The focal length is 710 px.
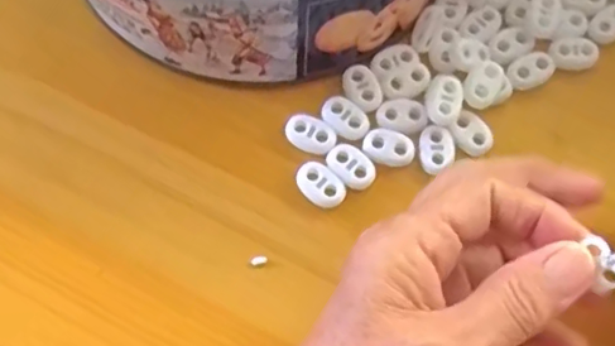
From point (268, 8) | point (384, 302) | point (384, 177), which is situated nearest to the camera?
point (384, 302)

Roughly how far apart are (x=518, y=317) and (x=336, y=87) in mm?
145

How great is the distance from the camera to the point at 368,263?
9.20 inches

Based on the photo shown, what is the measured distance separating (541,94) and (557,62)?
0.017m

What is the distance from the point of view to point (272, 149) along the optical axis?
1.030ft

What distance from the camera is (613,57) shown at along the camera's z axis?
0.328 metres

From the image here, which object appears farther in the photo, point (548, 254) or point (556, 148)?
point (556, 148)

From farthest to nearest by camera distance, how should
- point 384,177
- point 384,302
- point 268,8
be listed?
point 384,177
point 268,8
point 384,302

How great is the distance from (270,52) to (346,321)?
0.122 metres

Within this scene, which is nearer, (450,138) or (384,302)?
(384,302)

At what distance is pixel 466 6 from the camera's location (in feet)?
1.090

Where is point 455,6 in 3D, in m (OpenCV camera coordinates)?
(0.069, -0.077, 0.331)

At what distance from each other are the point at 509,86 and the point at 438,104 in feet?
0.116

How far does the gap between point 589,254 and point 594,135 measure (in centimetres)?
9.9

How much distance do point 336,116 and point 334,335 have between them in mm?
115

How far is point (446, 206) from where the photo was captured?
0.786 feet

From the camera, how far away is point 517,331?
0.220m

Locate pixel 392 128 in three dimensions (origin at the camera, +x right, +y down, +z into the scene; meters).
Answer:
(0.037, -0.020, 0.312)

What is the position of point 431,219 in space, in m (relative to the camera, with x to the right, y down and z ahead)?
(0.042, 0.016, 0.238)

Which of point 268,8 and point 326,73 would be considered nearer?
point 268,8

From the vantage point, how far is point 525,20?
0.326m

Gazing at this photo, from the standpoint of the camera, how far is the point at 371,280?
229mm

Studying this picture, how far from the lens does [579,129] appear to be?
31.6cm
